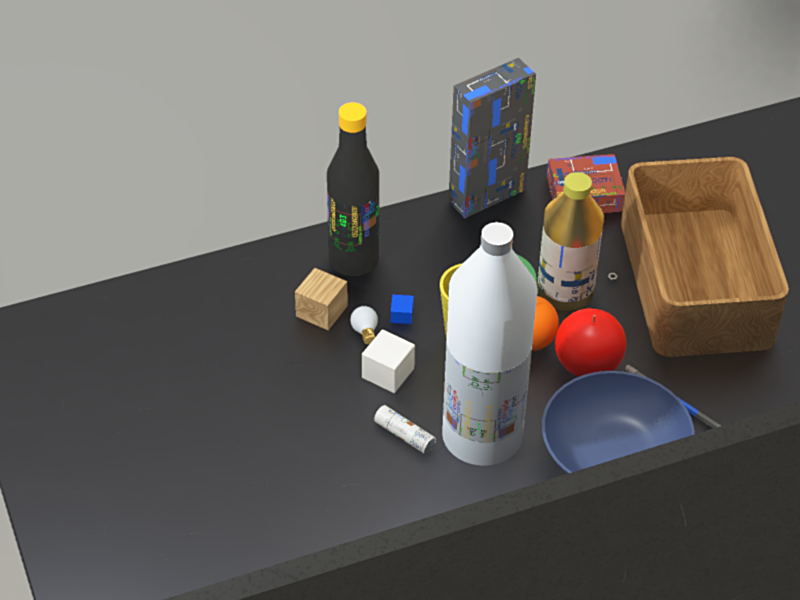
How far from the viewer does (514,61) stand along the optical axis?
7.021 ft

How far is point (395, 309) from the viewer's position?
2103mm

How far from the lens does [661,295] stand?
2034 mm

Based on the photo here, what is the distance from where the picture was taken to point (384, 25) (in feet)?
11.252

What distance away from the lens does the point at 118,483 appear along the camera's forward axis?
1.956m

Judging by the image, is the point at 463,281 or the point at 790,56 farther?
the point at 790,56

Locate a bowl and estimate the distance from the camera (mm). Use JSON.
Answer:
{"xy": [610, 419], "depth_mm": 2018}

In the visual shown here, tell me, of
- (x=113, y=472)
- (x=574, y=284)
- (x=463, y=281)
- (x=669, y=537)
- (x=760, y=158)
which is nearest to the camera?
(x=669, y=537)

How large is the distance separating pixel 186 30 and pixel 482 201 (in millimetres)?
1339

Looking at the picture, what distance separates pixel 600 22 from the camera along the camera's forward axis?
3.444 metres

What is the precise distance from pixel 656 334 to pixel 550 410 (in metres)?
0.175

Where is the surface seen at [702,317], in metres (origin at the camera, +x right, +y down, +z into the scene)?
(0.335, 0.019, 2.040)

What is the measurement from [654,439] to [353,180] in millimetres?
438

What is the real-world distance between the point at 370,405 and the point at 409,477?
0.107 metres

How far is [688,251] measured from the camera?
219.3 centimetres

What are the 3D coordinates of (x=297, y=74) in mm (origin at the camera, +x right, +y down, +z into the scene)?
(-186, -408, 3333)

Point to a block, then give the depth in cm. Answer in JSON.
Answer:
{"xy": [401, 309], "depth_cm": 210.3}

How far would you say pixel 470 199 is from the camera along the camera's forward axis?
2211 mm

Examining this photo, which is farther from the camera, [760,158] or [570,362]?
[760,158]
